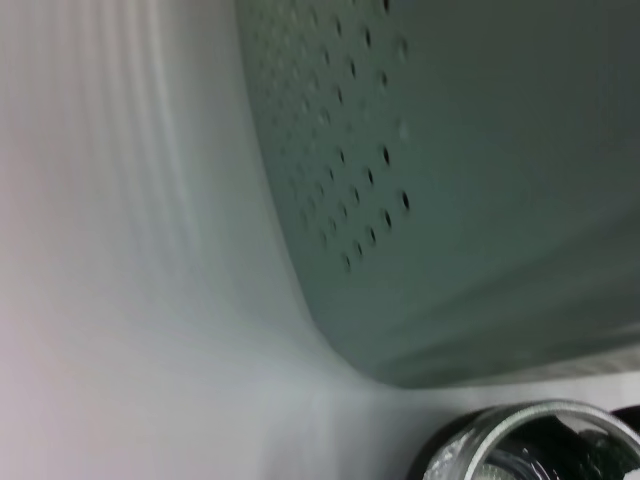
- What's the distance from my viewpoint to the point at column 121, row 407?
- 185 mm.
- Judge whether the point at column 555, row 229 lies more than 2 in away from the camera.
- Yes
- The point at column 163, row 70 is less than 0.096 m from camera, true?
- No
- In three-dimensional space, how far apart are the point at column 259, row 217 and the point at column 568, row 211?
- That's roughly 146 mm.
